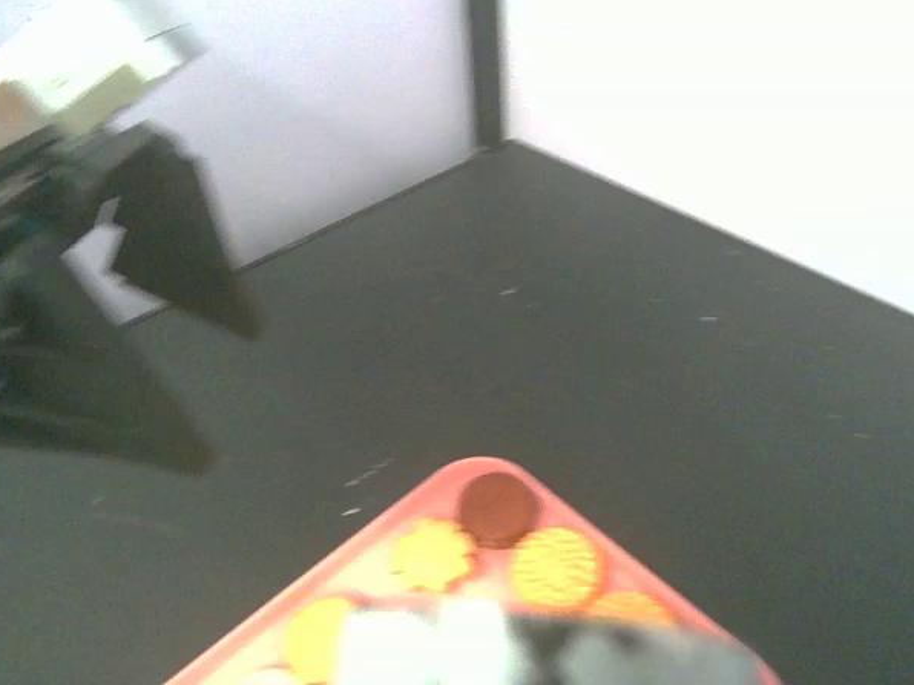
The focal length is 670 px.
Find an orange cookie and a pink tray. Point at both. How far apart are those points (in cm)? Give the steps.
Orange cookie: at (555, 569), depth ≈ 34.5 cm
Pink tray: at (353, 573), depth ≈ 36.1 cm
Gap in the image plane ≈ 10.9 cm
Depth gap = 36.1 - 34.5 = 1.6 cm
Total distance = √(gap in the image plane² + depth gap²) = √(10.9² + 1.6²) = 11.0 cm
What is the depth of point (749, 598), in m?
0.34
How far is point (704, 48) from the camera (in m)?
0.54
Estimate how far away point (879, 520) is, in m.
0.37
